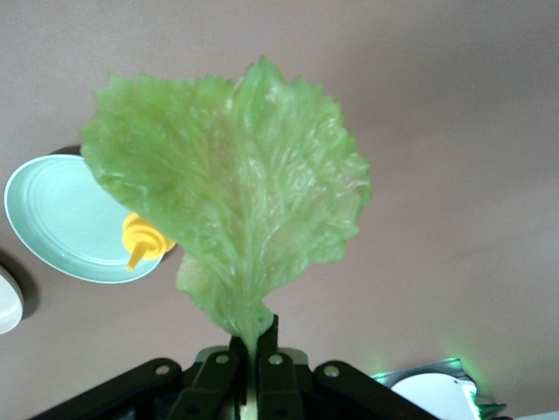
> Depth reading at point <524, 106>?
367 mm
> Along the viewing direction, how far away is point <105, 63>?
348 mm
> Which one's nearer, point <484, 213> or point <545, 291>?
Point <484, 213>
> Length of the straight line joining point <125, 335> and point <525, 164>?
658 mm
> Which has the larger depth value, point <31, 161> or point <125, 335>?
Point <125, 335>
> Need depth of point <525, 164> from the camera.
404 mm
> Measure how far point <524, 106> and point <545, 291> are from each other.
318 mm
